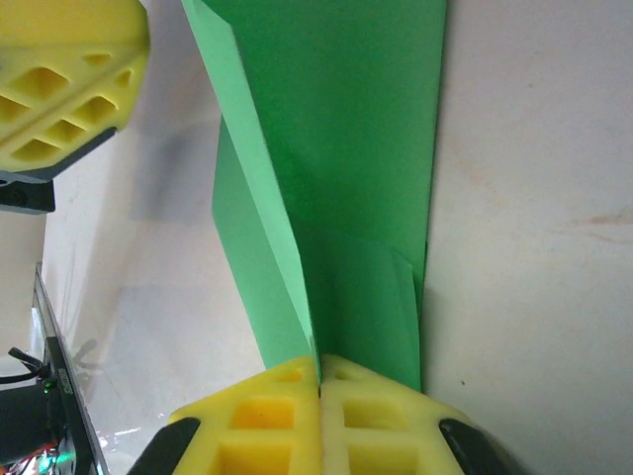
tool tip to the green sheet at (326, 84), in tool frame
The move is 1 mm right, 63 mm up and 28 mm forward.
